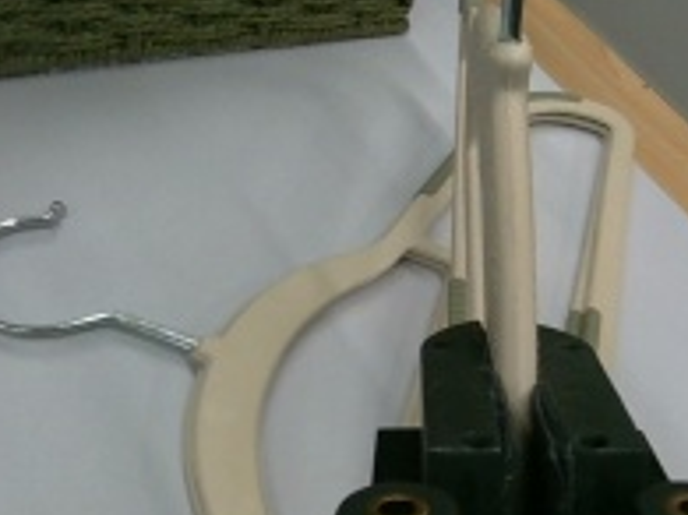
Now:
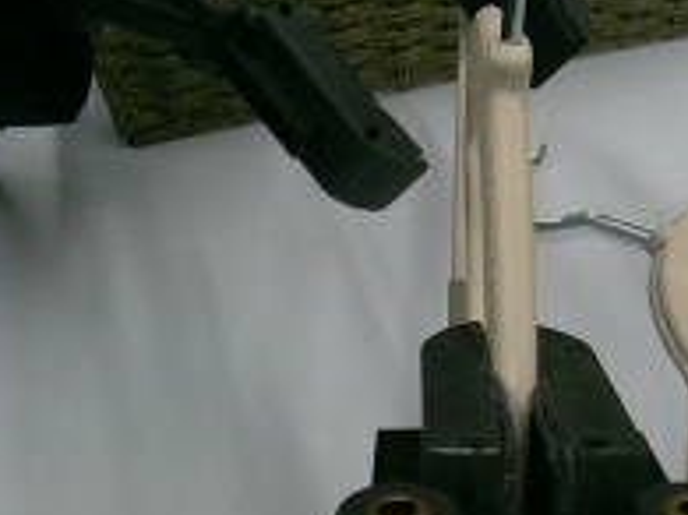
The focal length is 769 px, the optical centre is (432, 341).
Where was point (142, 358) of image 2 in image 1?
out of view
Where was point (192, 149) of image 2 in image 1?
out of view
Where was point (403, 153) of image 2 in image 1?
moved
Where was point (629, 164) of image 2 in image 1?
[182, 230]
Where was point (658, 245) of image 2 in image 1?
[200, 362]
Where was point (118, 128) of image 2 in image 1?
out of view
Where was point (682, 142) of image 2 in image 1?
[255, 200]
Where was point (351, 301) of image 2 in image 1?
out of view
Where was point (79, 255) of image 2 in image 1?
out of view
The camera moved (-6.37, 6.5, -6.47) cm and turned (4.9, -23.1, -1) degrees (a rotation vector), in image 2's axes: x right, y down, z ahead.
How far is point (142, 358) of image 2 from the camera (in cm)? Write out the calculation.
In image 1: out of view, so can't triangulate
Estimated depth ~ 27.9 cm
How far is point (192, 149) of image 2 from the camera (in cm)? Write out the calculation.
In image 1: out of view, so can't triangulate
Estimated depth ~ 36.1 cm
